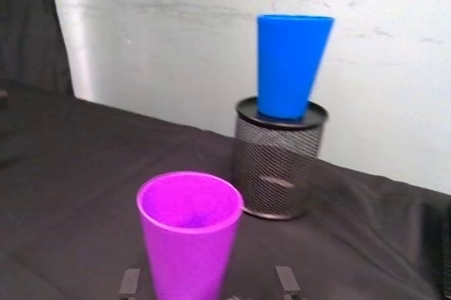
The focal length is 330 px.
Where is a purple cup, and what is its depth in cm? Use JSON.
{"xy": [190, 210], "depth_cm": 23.5}
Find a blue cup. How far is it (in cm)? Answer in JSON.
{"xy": [293, 41], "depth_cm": 25.5}
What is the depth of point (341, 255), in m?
0.275
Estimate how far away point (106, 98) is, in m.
1.022
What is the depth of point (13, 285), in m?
0.241
